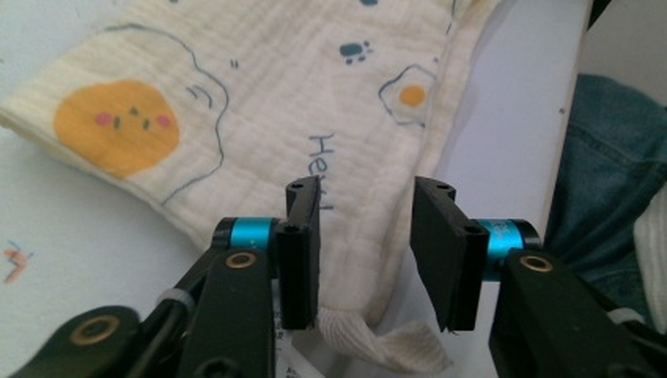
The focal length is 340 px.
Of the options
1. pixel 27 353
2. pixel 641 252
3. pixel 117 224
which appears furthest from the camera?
pixel 641 252

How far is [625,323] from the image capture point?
0.058 m

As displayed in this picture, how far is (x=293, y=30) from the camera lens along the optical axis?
167 mm

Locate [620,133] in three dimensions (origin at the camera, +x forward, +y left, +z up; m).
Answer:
(0.262, -0.222, 0.043)

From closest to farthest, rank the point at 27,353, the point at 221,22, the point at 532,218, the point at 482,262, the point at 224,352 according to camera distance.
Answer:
the point at 224,352
the point at 482,262
the point at 27,353
the point at 532,218
the point at 221,22

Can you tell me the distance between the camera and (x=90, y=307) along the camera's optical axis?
0.101 m

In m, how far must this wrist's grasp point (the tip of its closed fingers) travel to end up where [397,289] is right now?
0.028

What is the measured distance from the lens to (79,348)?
5.0 centimetres

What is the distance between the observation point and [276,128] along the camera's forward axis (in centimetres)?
13.0

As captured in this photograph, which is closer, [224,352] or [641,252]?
[224,352]

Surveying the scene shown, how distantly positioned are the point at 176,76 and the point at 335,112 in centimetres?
6.3

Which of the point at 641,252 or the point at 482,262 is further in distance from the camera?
the point at 641,252

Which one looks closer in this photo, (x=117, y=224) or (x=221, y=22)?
(x=117, y=224)

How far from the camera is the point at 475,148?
149mm

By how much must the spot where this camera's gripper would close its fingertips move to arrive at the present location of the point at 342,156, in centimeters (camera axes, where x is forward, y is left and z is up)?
(1.1, 0.7, 1.9)

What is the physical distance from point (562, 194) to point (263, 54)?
0.243 m

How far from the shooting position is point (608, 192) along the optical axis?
0.843ft

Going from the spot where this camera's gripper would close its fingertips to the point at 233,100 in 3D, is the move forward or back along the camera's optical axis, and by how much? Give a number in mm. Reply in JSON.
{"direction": "forward", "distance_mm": 21}

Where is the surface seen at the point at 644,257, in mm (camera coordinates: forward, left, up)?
(191, -175, -39)

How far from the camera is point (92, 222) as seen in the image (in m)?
0.114

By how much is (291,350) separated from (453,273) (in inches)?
2.18

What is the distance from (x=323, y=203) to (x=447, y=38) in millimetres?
126

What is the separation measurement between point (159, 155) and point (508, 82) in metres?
0.164

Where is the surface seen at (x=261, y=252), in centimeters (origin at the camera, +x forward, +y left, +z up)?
(7.0, 1.5, -1.3)

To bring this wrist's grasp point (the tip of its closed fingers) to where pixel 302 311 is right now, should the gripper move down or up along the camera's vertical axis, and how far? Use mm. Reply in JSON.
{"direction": "down", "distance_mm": 19}

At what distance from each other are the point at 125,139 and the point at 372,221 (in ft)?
0.261

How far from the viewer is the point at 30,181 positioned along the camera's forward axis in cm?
11.8
